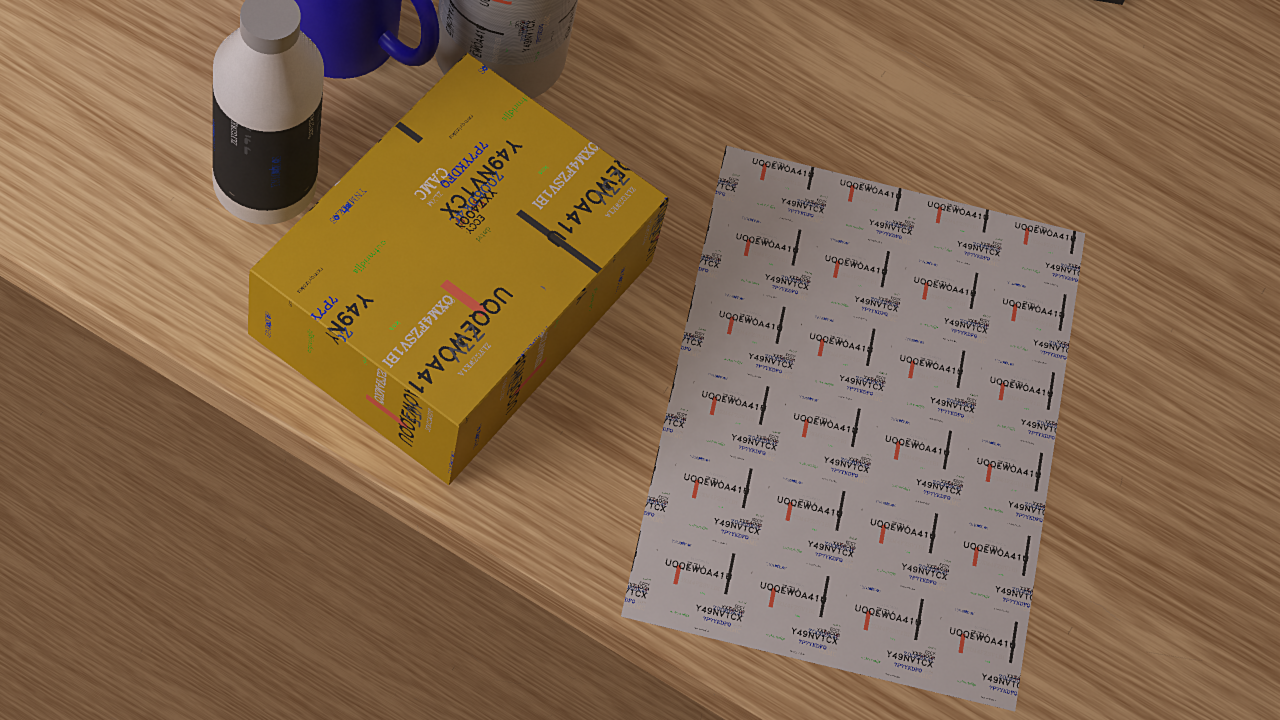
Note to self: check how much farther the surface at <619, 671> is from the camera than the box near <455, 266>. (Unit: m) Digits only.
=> 0.92
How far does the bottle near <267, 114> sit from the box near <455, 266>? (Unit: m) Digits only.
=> 0.12
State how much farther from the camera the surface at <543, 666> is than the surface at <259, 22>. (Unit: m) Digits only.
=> 0.97
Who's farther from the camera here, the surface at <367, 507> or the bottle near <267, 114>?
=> surface at <367, 507>
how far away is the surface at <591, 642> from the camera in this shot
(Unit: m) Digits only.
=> 2.41
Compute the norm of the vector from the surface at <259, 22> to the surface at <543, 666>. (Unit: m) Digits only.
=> 1.06
